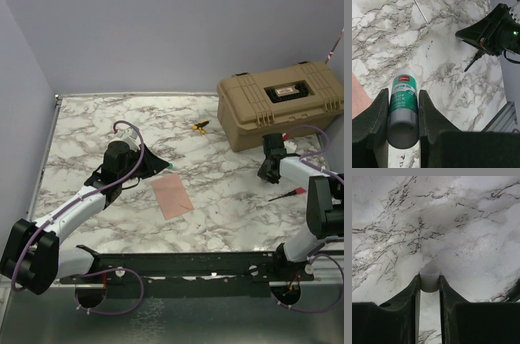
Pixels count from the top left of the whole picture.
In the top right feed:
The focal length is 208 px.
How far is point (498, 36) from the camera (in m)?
0.427
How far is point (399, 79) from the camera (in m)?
0.157
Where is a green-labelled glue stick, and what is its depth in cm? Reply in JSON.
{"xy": [402, 103], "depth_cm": 11.4}
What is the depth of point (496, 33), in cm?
42.6
